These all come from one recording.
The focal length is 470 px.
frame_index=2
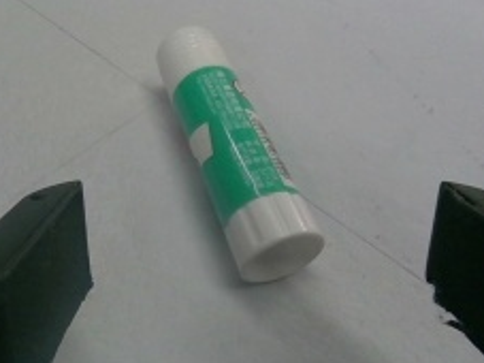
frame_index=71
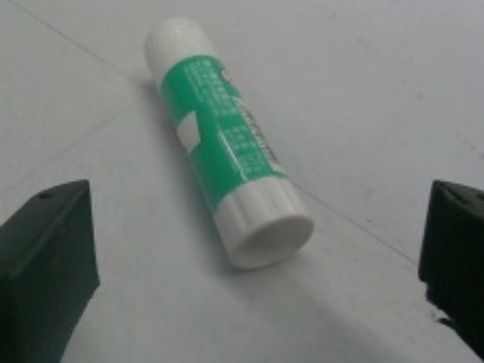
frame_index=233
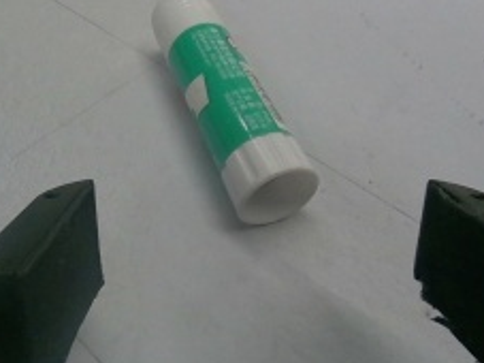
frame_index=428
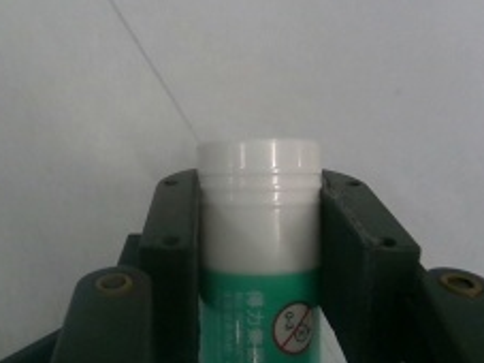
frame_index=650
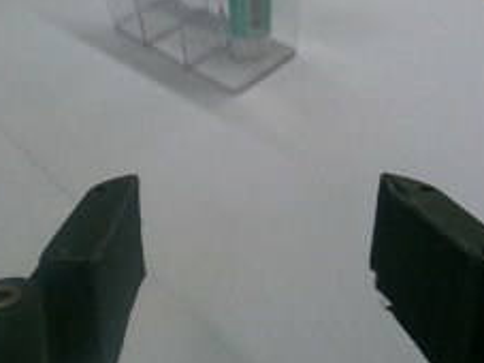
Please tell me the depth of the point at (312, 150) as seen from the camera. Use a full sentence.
Relative to the camera, the point at (312, 150) sits at a depth of 23.6 centimetres.
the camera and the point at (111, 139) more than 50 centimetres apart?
no
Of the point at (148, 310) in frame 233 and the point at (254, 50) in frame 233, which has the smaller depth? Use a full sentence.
Weighing the point at (148, 310) in frame 233 against the point at (254, 50) in frame 233 for camera distance, the nearer is the point at (148, 310) in frame 233.
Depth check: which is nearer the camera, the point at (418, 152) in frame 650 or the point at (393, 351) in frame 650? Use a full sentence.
The point at (418, 152) in frame 650 and the point at (393, 351) in frame 650 differ in depth, and the closer of them is the point at (393, 351) in frame 650.
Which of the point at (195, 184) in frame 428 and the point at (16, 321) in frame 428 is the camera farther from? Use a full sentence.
Ranking the point at (195, 184) in frame 428 and the point at (16, 321) in frame 428 by depth, the farther comes out as the point at (16, 321) in frame 428.
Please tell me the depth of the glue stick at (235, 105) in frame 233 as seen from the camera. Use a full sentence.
The distance between the lens and the glue stick at (235, 105) in frame 233 is 14.1 centimetres.
